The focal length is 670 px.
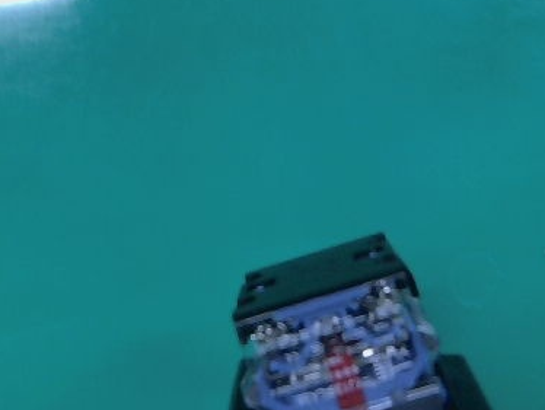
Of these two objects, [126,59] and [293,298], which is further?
[126,59]

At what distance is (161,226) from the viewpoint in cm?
19.3

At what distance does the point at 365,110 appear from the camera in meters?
0.197

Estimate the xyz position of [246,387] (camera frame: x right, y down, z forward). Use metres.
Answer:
(-0.005, 0.036, 0.139)

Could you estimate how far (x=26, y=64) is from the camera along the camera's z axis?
0.189 metres

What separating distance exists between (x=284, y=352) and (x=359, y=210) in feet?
0.238

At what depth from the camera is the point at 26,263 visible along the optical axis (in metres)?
0.190

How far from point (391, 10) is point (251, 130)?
0.056 metres

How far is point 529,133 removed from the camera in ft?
0.661

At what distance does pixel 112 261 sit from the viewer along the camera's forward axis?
7.55 inches

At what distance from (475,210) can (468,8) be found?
62 mm

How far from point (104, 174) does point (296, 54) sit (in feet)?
0.212

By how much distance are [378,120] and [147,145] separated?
0.067 metres

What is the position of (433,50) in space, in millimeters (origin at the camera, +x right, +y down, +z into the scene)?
(49, -47, 199)

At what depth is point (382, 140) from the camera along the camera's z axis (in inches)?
7.78

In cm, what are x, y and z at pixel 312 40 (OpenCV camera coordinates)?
(1.2, -4.9, 19.5)

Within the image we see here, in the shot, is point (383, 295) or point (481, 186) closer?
point (383, 295)

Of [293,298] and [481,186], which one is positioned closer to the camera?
[293,298]

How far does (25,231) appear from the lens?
7.48 inches

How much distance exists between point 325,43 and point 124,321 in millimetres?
98

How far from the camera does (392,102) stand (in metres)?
0.198
